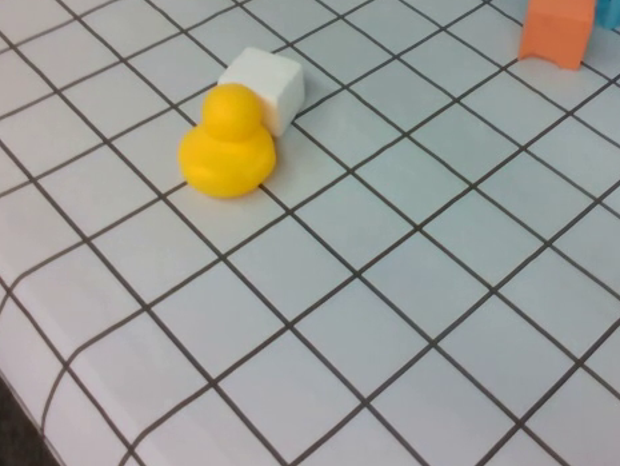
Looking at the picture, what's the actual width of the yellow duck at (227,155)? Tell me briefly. Probably around 4.0 centimetres.
